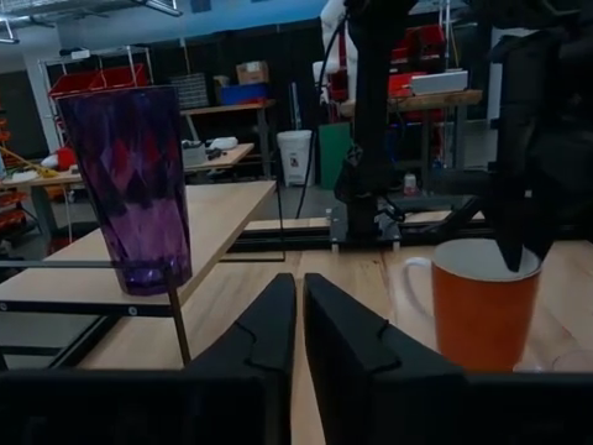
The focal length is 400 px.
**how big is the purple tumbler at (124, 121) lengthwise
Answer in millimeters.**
Approximately 156 mm.

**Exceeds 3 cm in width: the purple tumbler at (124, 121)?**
Yes

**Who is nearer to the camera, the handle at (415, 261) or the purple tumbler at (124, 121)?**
The purple tumbler, it seems.

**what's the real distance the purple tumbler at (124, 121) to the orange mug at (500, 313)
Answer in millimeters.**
I get 338 mm.

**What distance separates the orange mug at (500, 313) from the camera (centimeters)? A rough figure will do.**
Around 34 cm.

